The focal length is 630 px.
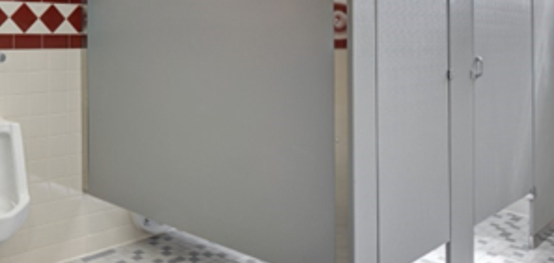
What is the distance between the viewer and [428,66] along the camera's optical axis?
2.20m

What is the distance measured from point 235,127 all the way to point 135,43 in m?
0.67

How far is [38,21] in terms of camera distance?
2.63 metres

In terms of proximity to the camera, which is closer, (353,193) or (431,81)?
(353,193)

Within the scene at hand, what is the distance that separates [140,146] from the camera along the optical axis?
2.59m

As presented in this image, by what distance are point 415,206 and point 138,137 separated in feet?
3.69

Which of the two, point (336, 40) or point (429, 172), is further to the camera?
point (429, 172)

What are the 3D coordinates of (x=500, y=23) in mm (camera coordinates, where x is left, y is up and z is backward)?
(-908, 448, -2790)

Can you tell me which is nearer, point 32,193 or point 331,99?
point 331,99

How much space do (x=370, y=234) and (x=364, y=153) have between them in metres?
0.25

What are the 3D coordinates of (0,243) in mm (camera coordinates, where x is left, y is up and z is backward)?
(1152, -470, -2508)

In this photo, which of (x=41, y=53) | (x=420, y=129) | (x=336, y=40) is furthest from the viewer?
(x=41, y=53)

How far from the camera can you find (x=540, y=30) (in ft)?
10.6

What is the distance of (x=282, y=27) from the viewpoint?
2004 mm

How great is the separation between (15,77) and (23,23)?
0.23m

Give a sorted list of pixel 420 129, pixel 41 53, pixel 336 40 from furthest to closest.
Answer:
pixel 41 53
pixel 420 129
pixel 336 40

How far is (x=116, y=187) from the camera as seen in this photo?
273 centimetres

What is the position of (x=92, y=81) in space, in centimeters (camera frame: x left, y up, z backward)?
(84, 23, -280)

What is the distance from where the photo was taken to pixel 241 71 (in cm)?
216

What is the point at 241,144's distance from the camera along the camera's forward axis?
2191mm

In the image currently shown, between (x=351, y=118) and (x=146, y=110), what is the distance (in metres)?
1.03

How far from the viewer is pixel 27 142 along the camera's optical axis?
264 cm

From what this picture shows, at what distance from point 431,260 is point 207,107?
1390 mm
